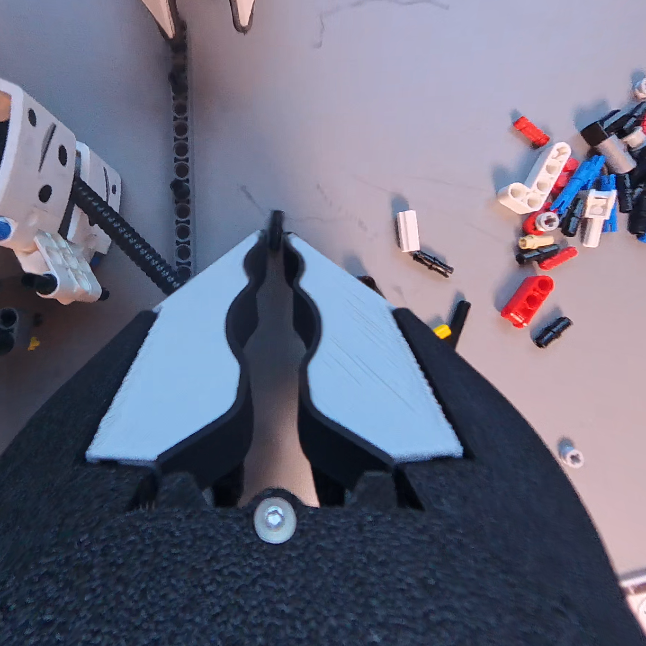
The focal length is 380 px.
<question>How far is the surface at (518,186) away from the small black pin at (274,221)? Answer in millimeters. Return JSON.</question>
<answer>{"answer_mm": 100}</answer>
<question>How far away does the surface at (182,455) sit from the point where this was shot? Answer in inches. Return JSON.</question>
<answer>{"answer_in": 2.6}</answer>
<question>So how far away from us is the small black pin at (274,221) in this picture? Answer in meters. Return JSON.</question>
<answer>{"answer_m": 0.148}</answer>
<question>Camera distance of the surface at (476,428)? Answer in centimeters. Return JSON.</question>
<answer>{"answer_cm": 7.5}</answer>
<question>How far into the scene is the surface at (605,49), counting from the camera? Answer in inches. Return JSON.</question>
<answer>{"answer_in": 6.5}</answer>
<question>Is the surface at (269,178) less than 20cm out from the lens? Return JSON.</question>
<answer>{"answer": true}</answer>
